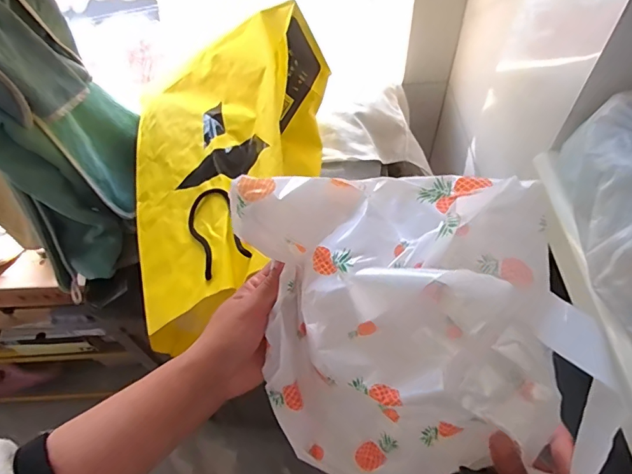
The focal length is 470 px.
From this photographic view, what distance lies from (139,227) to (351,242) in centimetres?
34.1

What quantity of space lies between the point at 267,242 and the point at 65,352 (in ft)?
3.517

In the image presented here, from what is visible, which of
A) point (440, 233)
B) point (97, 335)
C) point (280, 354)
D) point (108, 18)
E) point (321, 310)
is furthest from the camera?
point (108, 18)

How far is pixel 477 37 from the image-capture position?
79.2 centimetres

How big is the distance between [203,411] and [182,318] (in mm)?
138

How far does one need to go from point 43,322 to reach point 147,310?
2.407 feet

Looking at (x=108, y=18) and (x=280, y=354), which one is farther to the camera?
(x=108, y=18)

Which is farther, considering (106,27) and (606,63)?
(106,27)

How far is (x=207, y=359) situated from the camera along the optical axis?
35.3 centimetres

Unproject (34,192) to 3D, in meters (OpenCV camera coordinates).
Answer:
(-0.361, -0.057, 0.607)

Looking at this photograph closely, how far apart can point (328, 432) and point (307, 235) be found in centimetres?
16.6

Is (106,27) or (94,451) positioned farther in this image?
(106,27)

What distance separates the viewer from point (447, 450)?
1.215ft

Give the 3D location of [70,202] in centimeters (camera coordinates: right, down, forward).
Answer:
(-33.2, -4.7, 63.9)

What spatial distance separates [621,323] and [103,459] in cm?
45.2

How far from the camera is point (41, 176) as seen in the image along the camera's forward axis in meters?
0.599

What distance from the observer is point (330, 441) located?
383 mm

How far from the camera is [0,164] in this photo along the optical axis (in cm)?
56.1

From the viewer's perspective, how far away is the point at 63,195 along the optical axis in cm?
62.8

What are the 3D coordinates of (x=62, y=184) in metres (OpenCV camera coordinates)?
(-0.331, -0.069, 0.619)

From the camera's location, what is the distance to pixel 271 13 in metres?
0.647

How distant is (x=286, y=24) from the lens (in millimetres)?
634

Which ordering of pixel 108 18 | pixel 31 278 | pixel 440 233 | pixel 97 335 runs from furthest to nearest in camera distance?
pixel 108 18
pixel 97 335
pixel 31 278
pixel 440 233
